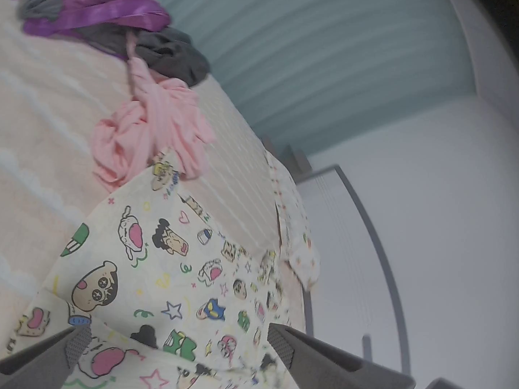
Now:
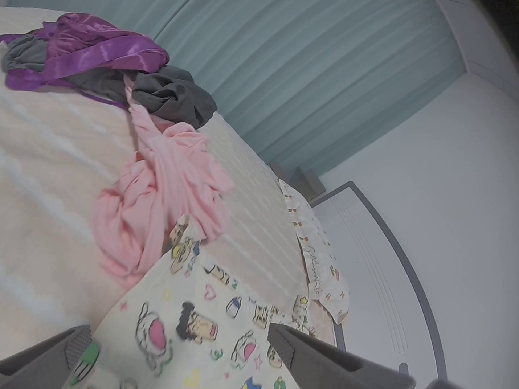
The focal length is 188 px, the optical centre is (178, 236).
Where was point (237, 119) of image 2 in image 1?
[235, 89]
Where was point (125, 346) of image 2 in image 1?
[109, 234]
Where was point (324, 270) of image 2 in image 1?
[297, 235]
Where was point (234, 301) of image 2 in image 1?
[205, 231]
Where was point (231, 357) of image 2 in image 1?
[198, 273]
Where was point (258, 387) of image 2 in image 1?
[222, 308]
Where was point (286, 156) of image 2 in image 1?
[278, 132]
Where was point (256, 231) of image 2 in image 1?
[234, 186]
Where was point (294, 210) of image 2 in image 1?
[276, 181]
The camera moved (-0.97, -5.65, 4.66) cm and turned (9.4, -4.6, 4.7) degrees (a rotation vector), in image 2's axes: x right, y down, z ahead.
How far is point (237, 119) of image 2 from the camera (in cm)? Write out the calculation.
Same point in image 1: (235, 89)
Lens distortion: too large to triangulate
Depth ~ 121.2 cm
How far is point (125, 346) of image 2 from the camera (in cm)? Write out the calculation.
Same point in image 1: (109, 234)
Lens distortion: too large to triangulate
Depth ~ 14.1 cm
